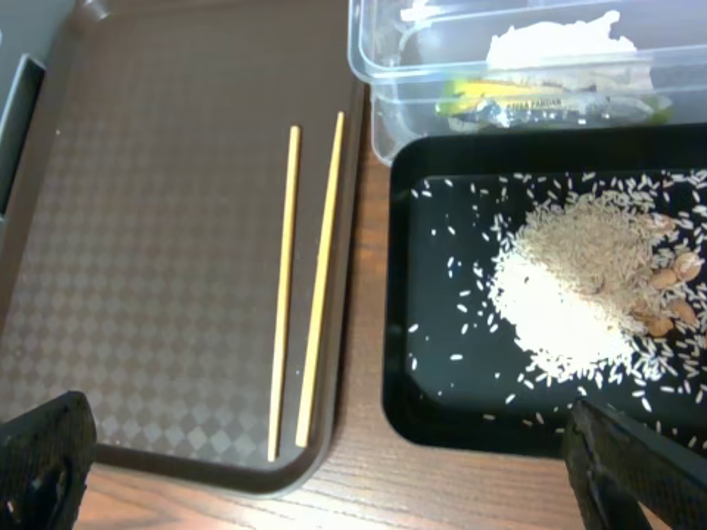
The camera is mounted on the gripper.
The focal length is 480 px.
Would you say the shallow black rectangular tray @ column 442, row 392 is left or right of the gripper?

right

How far is it, along the gripper's heading, from the fingertips to the shallow black rectangular tray @ column 442, row 392? In cm, please.

17

Could you tell me how far to the left or right the dark brown plastic serving tray @ column 128, row 311 is from the fingers? In cm, please.

left: 15

Camera view: the thin wooden chopstick @ column 305, row 411 left or right of the gripper?

left

How much reach is still needed along the approach axis to get level with the thin wooden chopstick @ column 305, row 411? In cm, please.

17

